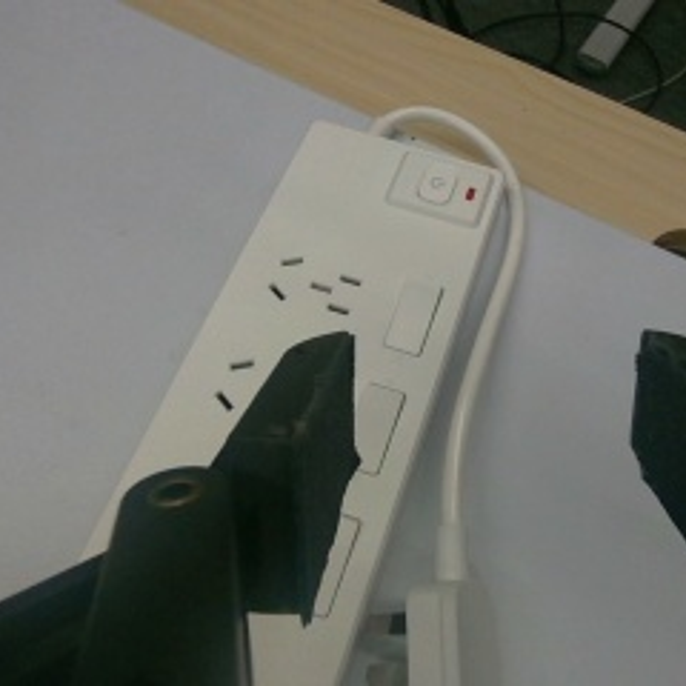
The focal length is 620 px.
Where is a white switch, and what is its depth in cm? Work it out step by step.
Location: (378, 407)
Opposite edges: (360, 463), (385, 387)
Apparent size = √((385 - 360)² + (463 - 387)²) = 80 px
Real size ≈ 2.7 cm
Distance from the camera = focal length × real size / apparent size = 620 × 2.7 / 80 = 20.9 cm
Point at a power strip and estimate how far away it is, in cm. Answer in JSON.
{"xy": [367, 244], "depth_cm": 23.6}
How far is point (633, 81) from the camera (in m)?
1.209
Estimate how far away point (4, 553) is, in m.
0.204
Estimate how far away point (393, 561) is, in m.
0.205
